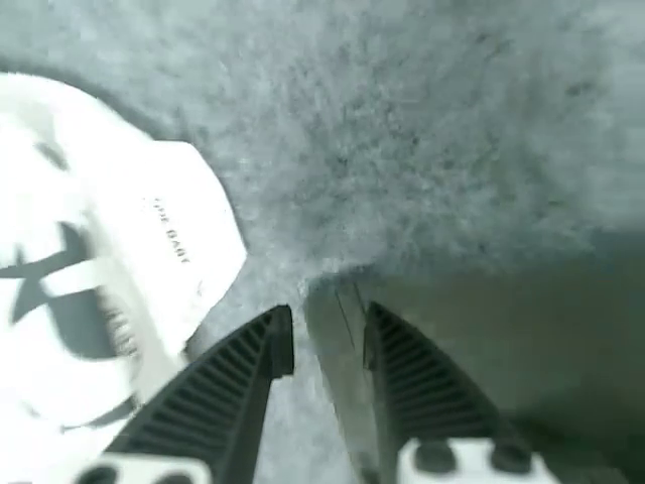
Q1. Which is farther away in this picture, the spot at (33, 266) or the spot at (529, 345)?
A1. The spot at (529, 345)

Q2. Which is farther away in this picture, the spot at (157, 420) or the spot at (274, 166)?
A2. The spot at (274, 166)

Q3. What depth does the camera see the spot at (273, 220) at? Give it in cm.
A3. 15.2cm

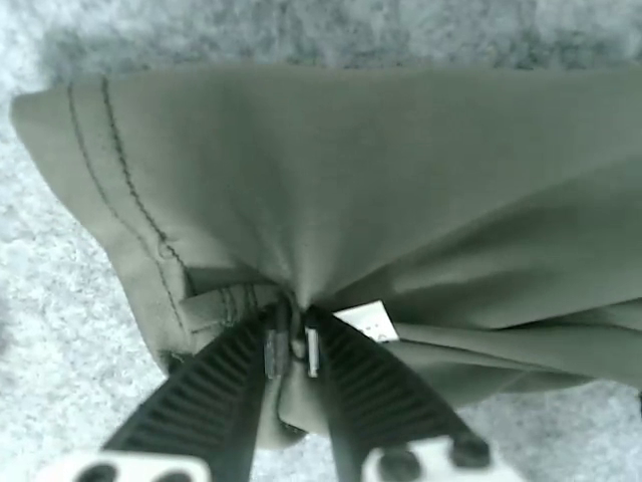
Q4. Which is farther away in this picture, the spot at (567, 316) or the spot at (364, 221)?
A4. The spot at (567, 316)

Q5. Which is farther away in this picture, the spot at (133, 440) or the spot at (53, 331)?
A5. The spot at (53, 331)

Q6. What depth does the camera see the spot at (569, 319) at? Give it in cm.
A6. 14.9cm

